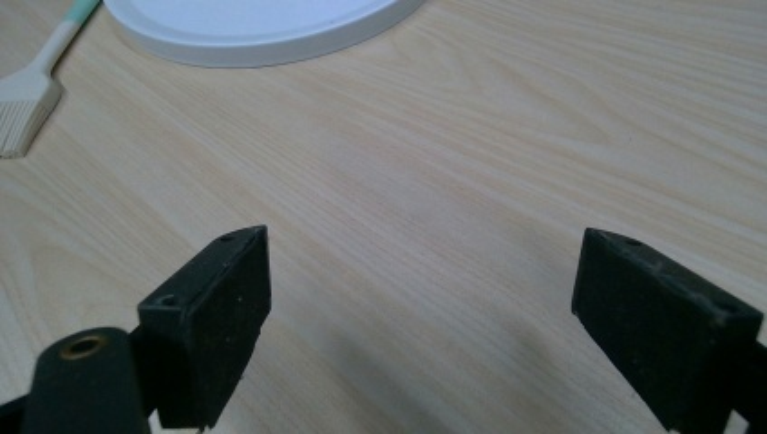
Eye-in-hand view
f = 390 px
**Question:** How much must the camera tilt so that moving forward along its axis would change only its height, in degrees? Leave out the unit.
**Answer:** 33

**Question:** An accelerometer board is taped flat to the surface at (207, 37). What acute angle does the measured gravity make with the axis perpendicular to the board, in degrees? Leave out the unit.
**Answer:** 2

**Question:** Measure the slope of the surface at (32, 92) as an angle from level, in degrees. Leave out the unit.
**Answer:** 4

